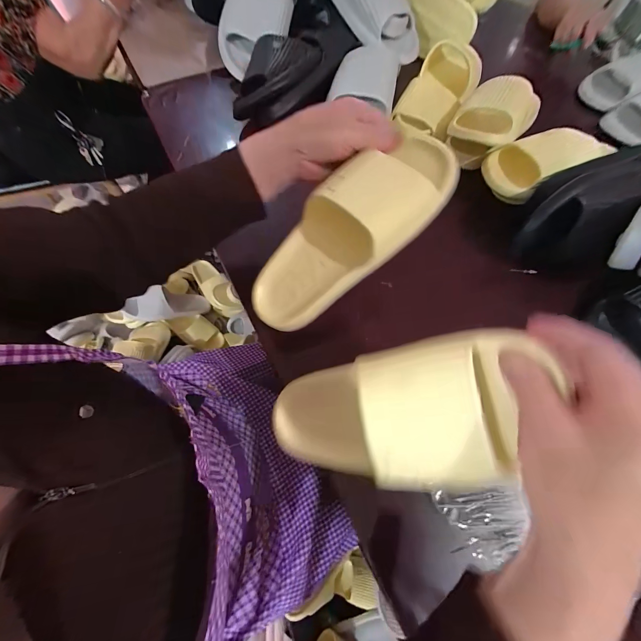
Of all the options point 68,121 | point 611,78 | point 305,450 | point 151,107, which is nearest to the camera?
point 305,450

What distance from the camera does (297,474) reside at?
46.3 cm

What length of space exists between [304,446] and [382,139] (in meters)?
0.31

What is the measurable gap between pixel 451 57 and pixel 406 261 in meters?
0.40

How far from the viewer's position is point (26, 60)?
0.66 metres

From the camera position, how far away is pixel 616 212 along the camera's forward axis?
0.35 metres

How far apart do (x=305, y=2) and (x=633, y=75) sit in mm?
675

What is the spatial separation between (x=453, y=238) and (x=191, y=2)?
0.75m

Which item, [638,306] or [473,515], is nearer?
[473,515]

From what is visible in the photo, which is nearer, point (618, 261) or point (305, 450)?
point (305, 450)

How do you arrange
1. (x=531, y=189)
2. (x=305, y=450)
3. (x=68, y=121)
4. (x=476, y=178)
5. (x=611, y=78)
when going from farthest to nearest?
(x=68, y=121), (x=611, y=78), (x=476, y=178), (x=531, y=189), (x=305, y=450)

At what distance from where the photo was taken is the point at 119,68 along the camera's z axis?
1.21 m

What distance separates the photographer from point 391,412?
21.6 centimetres

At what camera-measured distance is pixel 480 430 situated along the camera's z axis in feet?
0.60

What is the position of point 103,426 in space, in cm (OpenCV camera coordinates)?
(-16.5, 8.1, 22.1)

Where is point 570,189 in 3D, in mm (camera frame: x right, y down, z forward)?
(307, -161, 357)

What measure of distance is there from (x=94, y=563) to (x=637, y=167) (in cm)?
66.1

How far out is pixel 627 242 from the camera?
34.5 cm

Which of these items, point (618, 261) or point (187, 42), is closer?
point (618, 261)

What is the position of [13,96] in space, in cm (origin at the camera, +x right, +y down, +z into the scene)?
(-74.3, -54.2, 70.2)

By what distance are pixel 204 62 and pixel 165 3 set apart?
252 mm

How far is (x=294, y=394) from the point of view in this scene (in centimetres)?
30.0

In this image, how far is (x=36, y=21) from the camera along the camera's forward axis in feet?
1.83
